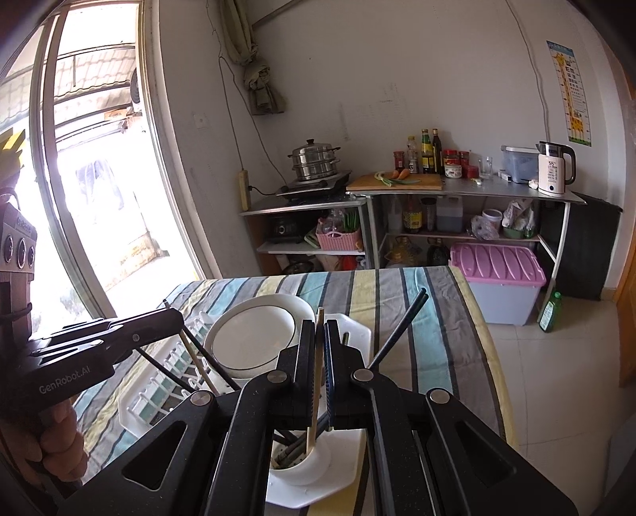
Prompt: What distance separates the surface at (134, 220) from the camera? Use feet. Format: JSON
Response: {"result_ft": 8.6}

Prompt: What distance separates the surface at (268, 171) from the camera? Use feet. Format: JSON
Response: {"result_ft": 5.0}

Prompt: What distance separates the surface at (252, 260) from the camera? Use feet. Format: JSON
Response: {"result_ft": 4.9}

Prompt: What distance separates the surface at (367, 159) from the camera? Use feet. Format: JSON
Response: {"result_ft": 4.5}

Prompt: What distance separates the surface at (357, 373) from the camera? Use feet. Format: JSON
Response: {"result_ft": 0.3}

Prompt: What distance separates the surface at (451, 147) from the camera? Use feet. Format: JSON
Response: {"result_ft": 3.6}

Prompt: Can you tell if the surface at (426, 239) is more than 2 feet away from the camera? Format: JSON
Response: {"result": true}

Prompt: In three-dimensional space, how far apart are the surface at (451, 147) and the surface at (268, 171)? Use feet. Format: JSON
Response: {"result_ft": 3.8}

